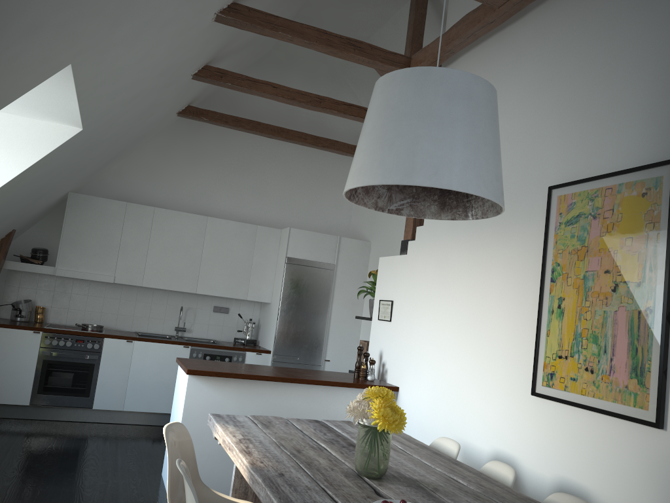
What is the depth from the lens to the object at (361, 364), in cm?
495.9
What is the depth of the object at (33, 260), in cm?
629.5
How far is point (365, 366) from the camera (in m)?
4.844
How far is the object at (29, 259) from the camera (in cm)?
624.7
